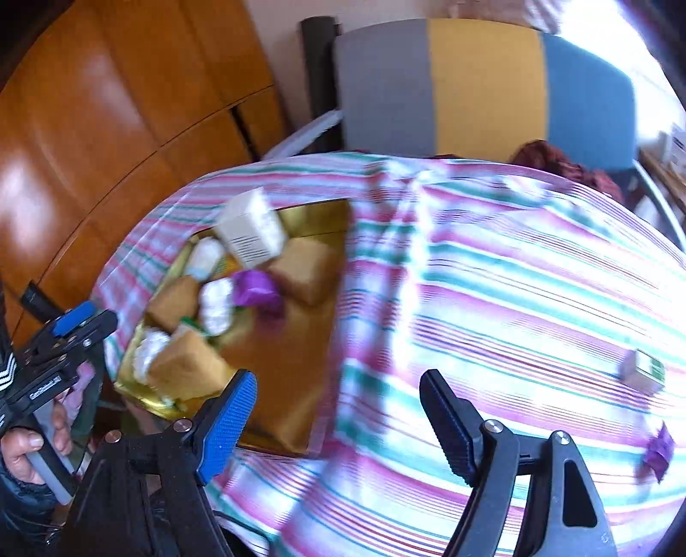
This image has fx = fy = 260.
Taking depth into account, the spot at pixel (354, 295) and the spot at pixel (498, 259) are 17 centimeters apart.
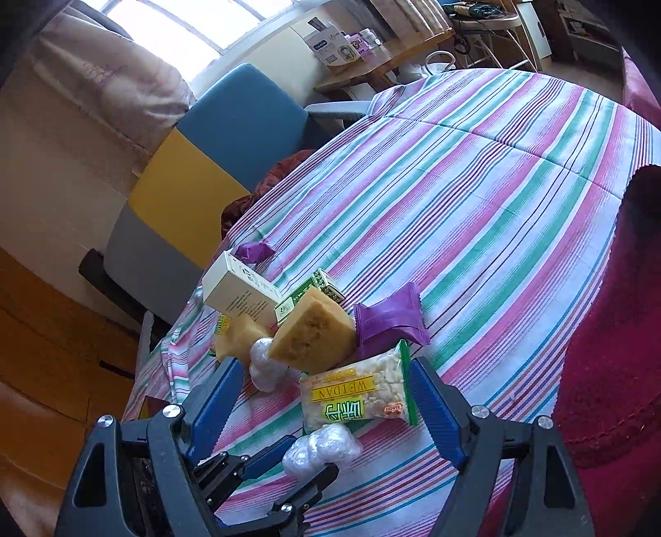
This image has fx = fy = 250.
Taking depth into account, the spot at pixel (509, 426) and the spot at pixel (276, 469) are 23 centimeters apart.
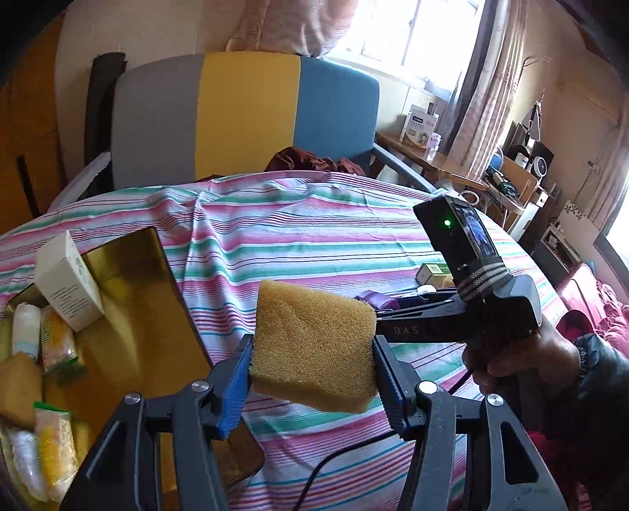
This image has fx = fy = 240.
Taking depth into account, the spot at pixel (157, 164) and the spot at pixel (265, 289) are 93 centimeters apart.
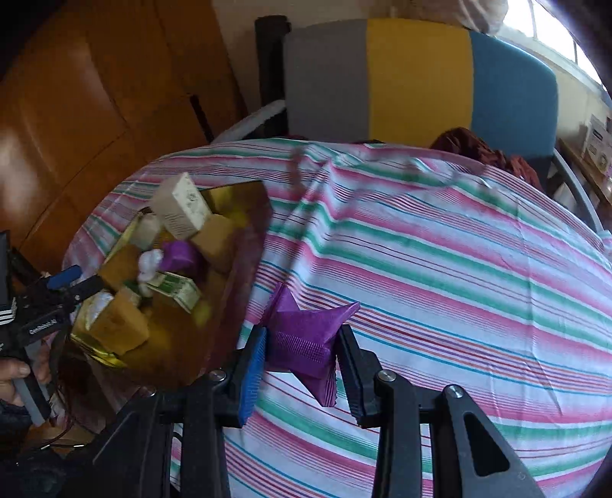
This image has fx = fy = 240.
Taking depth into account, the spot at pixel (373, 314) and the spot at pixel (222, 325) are 14 centimeters apart.
